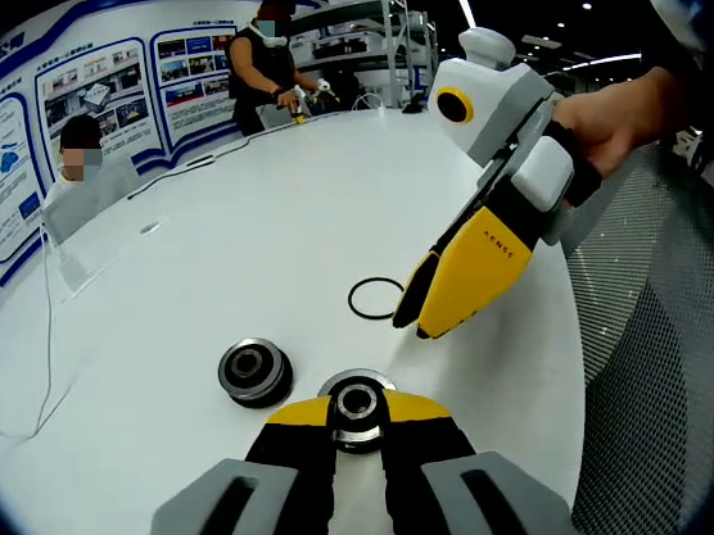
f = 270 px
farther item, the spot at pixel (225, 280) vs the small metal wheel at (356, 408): the spot at pixel (225, 280)
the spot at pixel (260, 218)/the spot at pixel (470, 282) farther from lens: the spot at pixel (260, 218)
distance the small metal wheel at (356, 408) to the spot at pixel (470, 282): 81mm
